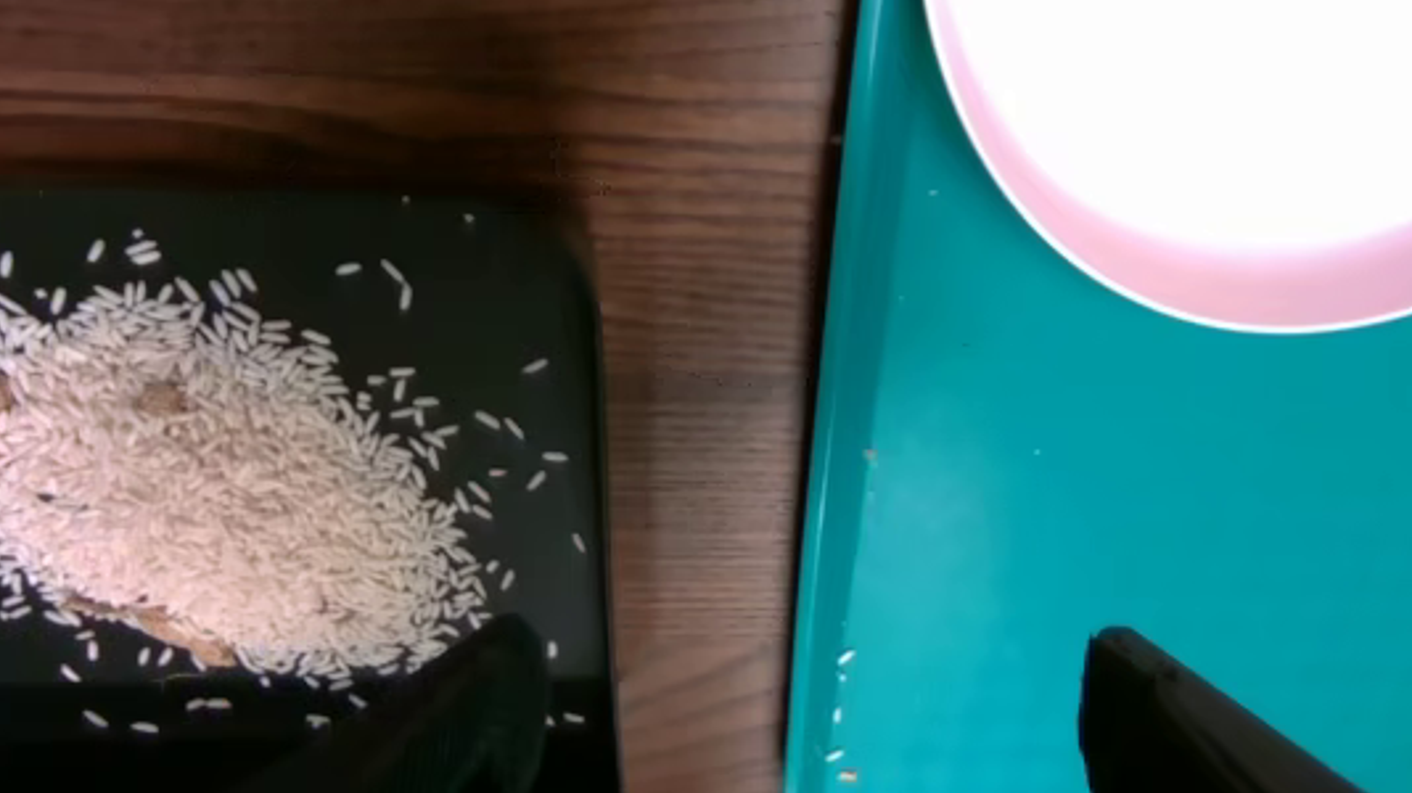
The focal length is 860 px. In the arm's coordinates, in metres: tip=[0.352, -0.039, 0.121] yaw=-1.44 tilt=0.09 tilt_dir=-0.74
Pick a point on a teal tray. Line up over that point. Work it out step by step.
Teal tray: pixel (1352, 508)
Going straight down, the gripper lands at: (778, 294)
Error right in the image ~ 0.167 m
Error up in the image ~ -0.069 m
Image right, in the arm's axes = (cos(yaw), sin(yaw)) = (cos(-1.44), sin(-1.44)) = (0.130, -0.991)
Image up, in the arm's axes = (-sin(yaw), cos(yaw)) = (0.991, 0.130)
Move = error right * image right + error up * image up = 0.167 * (0.130, -0.991) + (-0.069) * (0.991, 0.130) = (-0.047, -0.174) m
Goal = tip + move = (0.352, -0.039) + (-0.047, -0.174) = (0.305, -0.213) m
Length of the move = sqrt((-0.047)**2 + (-0.174)**2) = 0.180 m
Lined up to begin with (within 0.02 m)? 0.180 >= 0.02, so no
